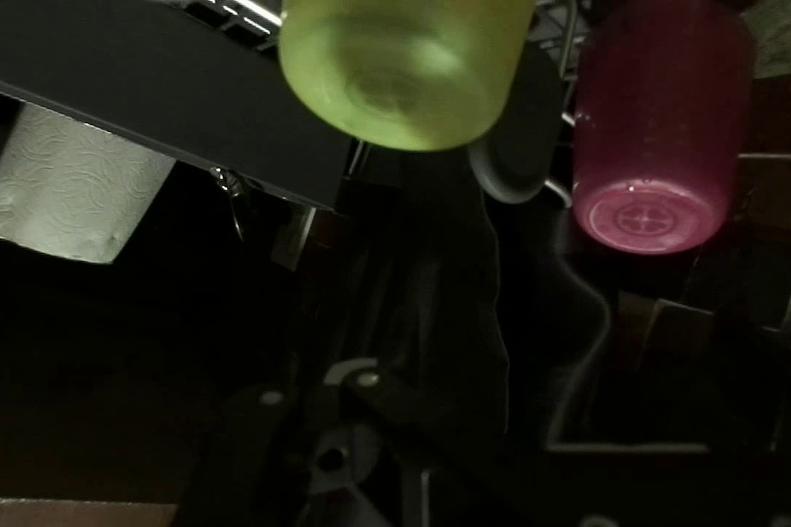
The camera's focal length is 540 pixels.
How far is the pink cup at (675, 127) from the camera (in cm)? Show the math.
Real size ≈ 6.6 cm
Edge pixels: (573, 118), (745, 134)
Size in pixels = sqrt((745 - 573)^2 + (134 - 118)^2) = 173 px
Depth = focal length * real size / size in pixels = 540 * 6.6 / 173 = 20.6 cm
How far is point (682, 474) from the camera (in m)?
0.089
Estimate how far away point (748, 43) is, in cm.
21.9
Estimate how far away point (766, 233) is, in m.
0.297
